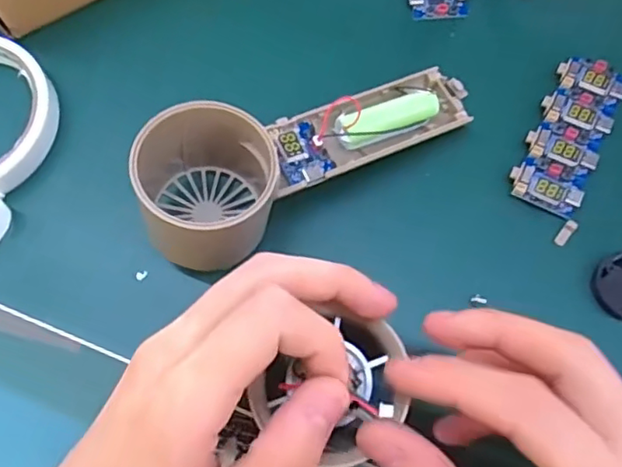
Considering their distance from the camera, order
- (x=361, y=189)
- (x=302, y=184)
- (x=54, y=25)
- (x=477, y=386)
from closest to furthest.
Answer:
(x=477, y=386) < (x=302, y=184) < (x=361, y=189) < (x=54, y=25)

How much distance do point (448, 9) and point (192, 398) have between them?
246 mm

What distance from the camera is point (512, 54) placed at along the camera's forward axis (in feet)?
1.03

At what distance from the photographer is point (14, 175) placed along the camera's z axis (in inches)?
11.49

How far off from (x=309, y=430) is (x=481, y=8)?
244 mm

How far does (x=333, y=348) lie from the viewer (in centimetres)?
19.8

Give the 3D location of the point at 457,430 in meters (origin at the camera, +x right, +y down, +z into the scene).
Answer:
(0.053, 0.071, 0.222)

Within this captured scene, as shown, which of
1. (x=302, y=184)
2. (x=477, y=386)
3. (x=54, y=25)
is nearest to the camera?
(x=477, y=386)

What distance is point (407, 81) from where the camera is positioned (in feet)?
0.97

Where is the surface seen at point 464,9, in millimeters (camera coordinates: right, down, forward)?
(83, -121, 322)

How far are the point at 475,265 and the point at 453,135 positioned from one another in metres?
0.06

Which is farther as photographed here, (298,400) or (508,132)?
(508,132)

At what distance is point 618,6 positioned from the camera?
0.31 metres

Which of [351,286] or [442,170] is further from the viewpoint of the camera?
[442,170]

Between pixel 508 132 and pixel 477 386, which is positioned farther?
pixel 508 132

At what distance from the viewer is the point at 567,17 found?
315 millimetres

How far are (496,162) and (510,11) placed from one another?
9.3 cm

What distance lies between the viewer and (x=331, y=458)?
0.21m

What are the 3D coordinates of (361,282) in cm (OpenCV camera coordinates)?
(1.7, 1.7, 21.2)

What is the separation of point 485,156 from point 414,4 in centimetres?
9.6

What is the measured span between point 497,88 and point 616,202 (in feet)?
0.26

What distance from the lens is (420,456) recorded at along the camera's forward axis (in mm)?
194

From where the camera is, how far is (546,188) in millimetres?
276
